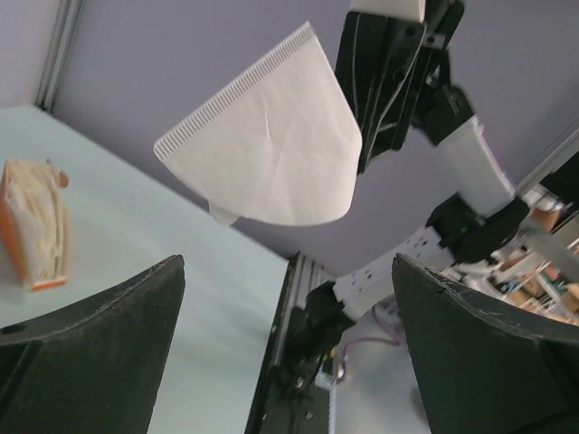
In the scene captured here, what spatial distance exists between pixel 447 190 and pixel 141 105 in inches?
29.59

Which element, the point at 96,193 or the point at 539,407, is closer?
the point at 539,407

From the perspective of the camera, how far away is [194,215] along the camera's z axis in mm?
823

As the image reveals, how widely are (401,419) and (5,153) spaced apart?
0.904 m

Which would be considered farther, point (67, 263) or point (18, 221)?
point (67, 263)

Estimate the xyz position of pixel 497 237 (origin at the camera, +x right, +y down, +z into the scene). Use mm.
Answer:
(296, 26, 508)

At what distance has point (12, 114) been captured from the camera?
73.5cm

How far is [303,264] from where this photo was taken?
0.922m

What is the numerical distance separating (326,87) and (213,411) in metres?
0.474

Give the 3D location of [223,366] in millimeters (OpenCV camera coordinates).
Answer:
(-111, 235, 561)

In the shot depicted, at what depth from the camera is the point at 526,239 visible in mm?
993

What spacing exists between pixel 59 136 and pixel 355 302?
2.359 feet

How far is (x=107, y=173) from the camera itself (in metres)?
0.762

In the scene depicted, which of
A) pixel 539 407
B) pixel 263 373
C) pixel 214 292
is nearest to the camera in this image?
pixel 539 407

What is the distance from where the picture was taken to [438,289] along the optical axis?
0.341ft

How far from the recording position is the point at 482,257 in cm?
52.6

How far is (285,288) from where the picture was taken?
814 mm

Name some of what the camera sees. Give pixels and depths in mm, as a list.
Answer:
- filter [271, 154]: 199 mm
